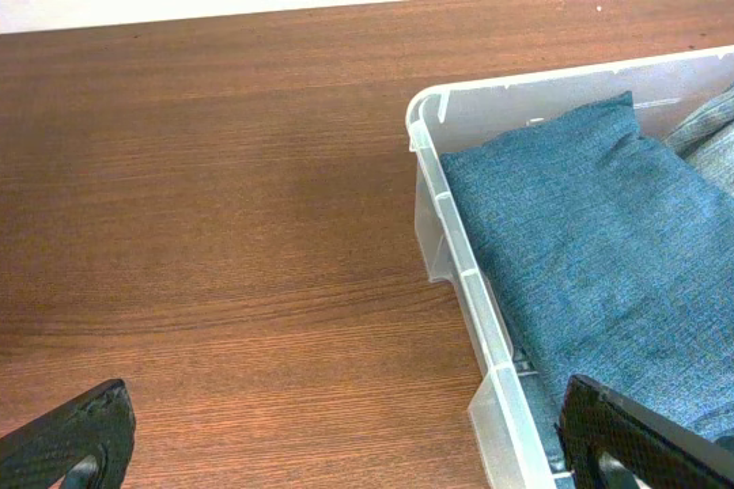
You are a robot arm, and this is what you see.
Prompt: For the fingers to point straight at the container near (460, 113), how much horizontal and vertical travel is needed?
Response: Right: 7.8 centimetres, then up: 1.9 centimetres

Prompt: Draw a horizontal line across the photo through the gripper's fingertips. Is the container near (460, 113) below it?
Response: No

